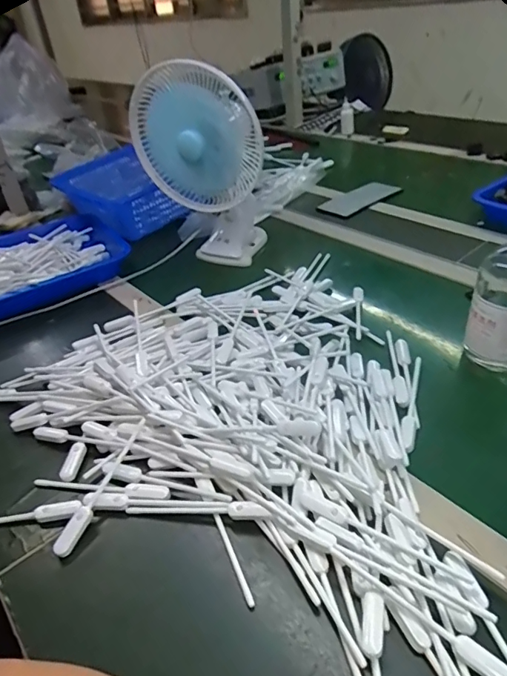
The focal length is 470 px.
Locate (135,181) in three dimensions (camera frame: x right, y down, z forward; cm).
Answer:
(-29.7, -39.4, 119.0)

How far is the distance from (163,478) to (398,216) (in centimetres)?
73.2

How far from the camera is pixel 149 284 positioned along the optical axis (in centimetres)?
82.8

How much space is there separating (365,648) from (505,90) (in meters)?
2.393

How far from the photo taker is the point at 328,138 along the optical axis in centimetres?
142.0

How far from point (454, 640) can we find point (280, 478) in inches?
7.00

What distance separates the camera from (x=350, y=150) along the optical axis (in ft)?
4.742

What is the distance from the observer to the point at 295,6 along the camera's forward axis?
4.441ft

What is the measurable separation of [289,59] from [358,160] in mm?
359

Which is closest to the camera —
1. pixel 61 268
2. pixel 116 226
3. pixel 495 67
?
pixel 61 268

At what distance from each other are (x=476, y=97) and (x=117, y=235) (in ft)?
6.348

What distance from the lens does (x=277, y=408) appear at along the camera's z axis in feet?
1.653

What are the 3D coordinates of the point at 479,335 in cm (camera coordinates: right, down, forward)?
(25.9, -0.3, 54.3)

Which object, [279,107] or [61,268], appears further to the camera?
[279,107]

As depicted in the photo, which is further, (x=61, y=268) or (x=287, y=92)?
(x=287, y=92)

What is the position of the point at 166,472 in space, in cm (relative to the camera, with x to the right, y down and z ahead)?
(-8.6, 13.2, 46.7)

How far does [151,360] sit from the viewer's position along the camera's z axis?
59.9 centimetres

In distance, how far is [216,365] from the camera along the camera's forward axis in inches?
22.85

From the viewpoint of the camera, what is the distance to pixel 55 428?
53.5cm

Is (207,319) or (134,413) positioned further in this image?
(207,319)

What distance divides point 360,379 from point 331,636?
0.908 feet

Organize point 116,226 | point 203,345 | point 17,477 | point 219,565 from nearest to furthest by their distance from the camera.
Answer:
point 219,565 < point 17,477 < point 203,345 < point 116,226

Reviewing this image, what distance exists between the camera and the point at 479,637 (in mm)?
337
